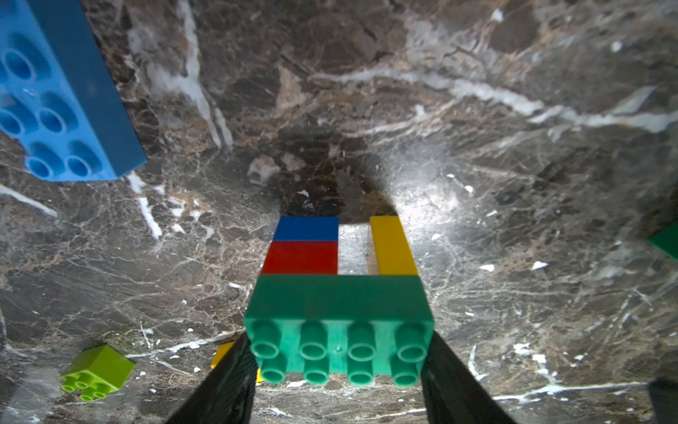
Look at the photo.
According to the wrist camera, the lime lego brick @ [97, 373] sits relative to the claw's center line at 10 cm down.
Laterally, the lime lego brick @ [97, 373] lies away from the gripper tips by 18 cm to the left.
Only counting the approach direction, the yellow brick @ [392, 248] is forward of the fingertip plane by 2 cm.
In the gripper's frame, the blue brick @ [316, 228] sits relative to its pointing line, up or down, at 3 cm up.
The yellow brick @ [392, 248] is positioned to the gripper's right.
